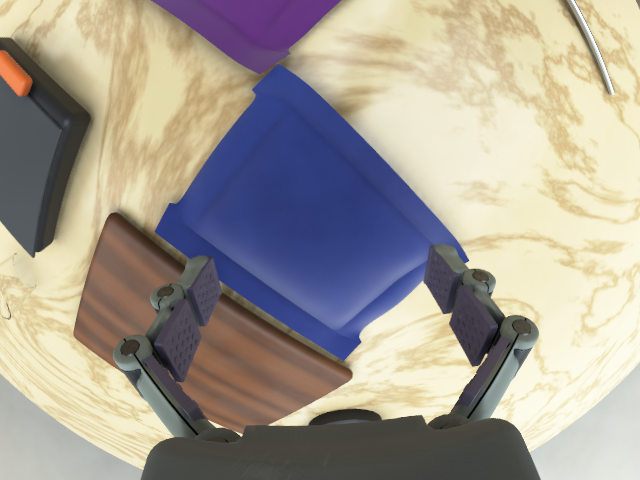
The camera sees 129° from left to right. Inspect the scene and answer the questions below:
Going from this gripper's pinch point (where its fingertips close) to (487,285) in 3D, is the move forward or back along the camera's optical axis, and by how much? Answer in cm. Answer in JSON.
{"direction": "back", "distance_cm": 3.9}

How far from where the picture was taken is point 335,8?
12.9 cm

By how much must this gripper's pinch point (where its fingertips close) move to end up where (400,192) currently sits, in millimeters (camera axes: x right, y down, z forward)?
(49, -44, 30)

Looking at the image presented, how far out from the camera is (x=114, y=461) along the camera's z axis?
729 millimetres

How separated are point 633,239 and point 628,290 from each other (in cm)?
11.8

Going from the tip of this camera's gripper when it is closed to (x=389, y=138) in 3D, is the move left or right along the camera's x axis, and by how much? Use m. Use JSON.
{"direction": "right", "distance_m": 0.042}

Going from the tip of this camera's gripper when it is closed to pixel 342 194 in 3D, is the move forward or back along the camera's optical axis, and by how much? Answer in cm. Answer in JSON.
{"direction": "forward", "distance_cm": 2.9}

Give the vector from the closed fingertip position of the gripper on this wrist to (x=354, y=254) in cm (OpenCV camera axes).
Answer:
(2.1, -0.5, 4.4)

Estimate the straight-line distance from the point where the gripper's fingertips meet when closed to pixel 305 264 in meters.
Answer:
0.047

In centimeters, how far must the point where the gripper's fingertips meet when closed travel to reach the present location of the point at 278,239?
4.9

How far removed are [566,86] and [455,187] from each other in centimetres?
13.8

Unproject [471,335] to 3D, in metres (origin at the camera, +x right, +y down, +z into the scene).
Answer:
(0.058, 0.036, 0.094)

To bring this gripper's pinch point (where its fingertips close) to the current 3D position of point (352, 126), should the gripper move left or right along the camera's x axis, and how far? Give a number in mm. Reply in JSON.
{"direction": "right", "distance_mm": 19}

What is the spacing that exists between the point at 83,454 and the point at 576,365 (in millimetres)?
1622

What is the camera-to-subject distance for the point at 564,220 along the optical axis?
195 millimetres

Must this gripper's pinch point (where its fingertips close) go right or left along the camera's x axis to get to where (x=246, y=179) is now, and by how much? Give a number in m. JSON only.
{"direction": "left", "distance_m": 0.046}

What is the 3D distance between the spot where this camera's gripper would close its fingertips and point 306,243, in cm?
4.2

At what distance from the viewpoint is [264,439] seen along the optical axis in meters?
0.046

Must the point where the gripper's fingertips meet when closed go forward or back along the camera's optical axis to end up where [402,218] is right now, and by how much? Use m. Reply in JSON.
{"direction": "forward", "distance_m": 0.043}

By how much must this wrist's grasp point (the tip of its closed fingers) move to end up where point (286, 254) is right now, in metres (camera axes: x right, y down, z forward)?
(-0.023, -0.005, 0.043)
